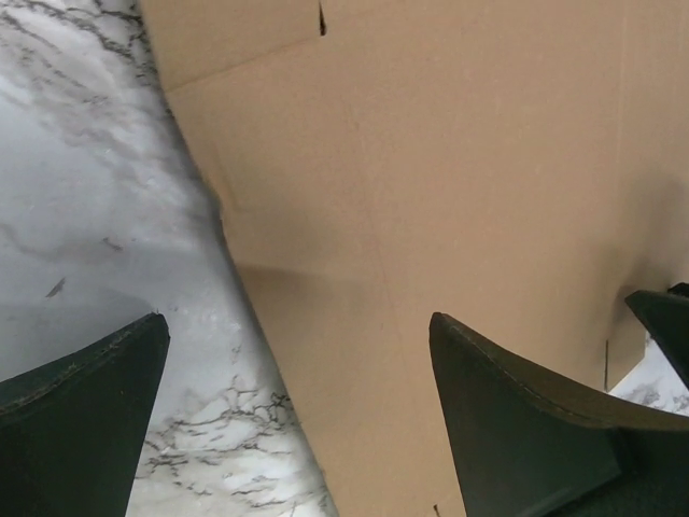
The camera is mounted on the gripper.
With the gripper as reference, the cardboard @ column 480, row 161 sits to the right.
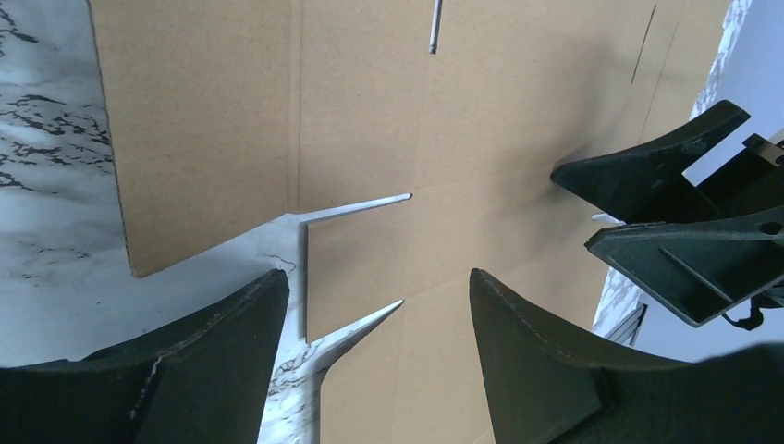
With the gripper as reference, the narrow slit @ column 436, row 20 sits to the right.
